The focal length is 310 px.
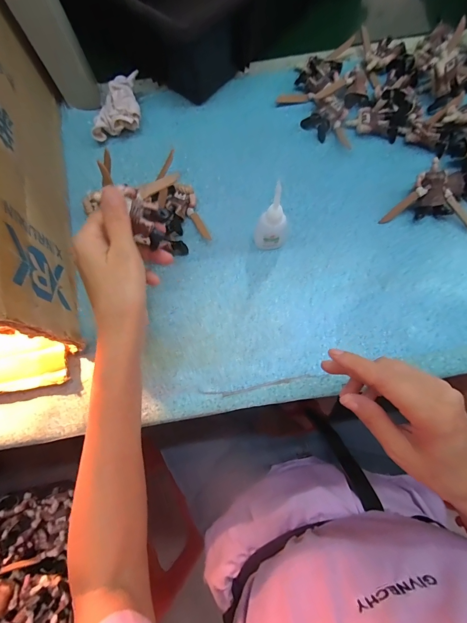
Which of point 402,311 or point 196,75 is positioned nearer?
point 402,311

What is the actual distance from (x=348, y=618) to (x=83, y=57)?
1.883 ft

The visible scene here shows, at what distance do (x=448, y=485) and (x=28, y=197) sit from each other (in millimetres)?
404

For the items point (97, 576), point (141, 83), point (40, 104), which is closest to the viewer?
point (97, 576)

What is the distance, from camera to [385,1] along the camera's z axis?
540mm

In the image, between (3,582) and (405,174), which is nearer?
(405,174)

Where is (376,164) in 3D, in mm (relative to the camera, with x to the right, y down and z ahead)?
(174, -178, 371)

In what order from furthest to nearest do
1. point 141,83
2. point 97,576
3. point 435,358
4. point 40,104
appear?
point 141,83, point 40,104, point 435,358, point 97,576

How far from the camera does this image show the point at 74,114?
398 mm

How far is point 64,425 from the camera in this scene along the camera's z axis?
307mm

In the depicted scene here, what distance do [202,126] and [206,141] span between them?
2.4 centimetres

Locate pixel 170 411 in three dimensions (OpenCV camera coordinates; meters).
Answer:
(-0.064, 0.100, 0.307)

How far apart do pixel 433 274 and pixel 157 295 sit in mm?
300

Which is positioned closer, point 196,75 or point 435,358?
point 435,358

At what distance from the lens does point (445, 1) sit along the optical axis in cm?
53.2

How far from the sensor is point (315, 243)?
35.1cm

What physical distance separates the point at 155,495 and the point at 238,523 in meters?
0.330

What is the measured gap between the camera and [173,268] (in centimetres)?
34.6

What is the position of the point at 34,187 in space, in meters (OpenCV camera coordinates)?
(-0.189, -0.118, 0.292)

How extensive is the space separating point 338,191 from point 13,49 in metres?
0.369

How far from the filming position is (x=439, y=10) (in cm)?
55.4

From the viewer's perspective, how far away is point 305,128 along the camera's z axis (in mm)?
384

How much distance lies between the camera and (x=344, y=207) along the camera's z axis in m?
0.360
